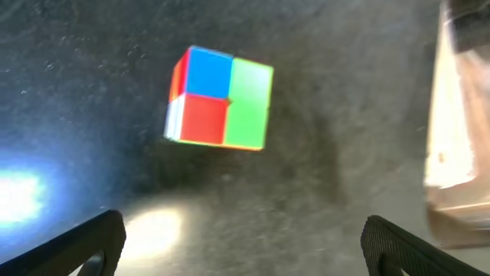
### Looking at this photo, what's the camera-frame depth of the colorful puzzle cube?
0.133 meters

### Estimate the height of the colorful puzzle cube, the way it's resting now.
0.050 meters

